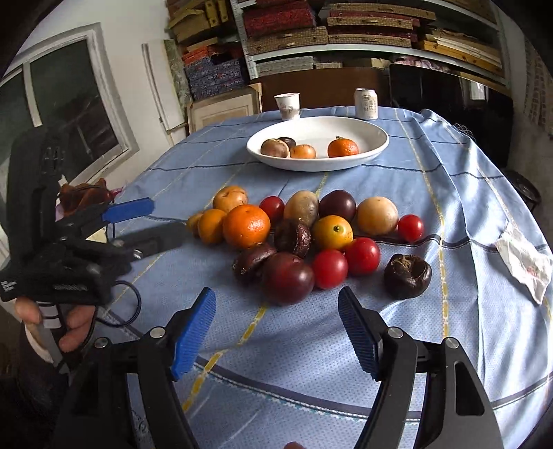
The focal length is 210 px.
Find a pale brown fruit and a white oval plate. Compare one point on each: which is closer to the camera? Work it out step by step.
Pale brown fruit: pixel (229, 197), depth ≈ 24.4 cm
White oval plate: pixel (317, 131), depth ≈ 42.8 cm
Depths: 24.4 < 42.8
Closer to the camera: pale brown fruit
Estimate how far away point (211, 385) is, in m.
0.106
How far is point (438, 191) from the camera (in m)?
0.226
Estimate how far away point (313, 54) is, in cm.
103.4
